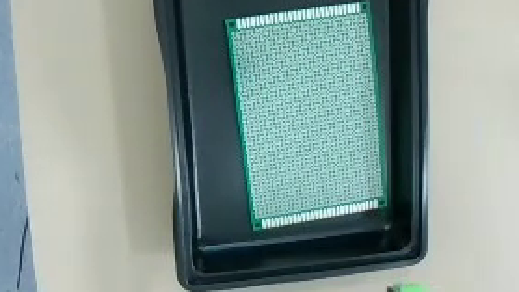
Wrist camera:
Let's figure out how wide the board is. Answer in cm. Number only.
7.8
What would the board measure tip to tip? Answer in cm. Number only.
11.8
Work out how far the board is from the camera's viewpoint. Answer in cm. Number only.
36.1
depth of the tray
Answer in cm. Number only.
35.5
